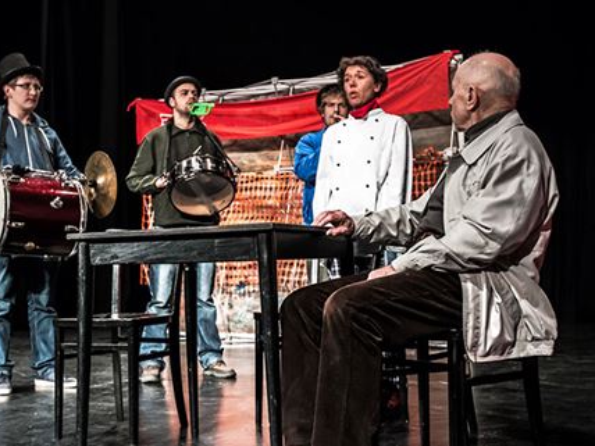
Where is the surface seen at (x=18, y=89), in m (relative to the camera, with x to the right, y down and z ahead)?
(-1.45, -0.69, 4.37)

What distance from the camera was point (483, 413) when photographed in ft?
12.2

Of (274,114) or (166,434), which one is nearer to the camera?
(166,434)

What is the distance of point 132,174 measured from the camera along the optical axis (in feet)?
15.2

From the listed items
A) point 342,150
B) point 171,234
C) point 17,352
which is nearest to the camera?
point 171,234

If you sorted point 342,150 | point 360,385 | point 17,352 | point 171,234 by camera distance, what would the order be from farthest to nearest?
point 17,352
point 342,150
point 171,234
point 360,385

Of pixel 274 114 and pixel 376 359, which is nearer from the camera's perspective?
pixel 376 359

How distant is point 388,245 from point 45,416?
174cm

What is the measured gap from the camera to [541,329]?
7.68 ft

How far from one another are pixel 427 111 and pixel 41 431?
3.69 m

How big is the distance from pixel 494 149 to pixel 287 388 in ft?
3.04

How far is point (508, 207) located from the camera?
2.26 meters

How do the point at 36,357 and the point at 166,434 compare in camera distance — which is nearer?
the point at 166,434

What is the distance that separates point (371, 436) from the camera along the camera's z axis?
7.30ft

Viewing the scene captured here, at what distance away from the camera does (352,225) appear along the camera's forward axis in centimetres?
273

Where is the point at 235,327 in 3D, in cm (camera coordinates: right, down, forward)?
(-52, 88, 717)

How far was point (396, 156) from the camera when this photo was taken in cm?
387

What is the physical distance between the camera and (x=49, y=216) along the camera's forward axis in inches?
158

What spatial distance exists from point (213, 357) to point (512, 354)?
2740 mm

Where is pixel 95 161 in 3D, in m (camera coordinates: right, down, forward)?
(-1.03, -0.31, 4.30)

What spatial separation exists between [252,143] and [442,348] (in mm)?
2251

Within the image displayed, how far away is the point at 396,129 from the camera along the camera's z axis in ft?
12.7

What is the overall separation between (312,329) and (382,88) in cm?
151
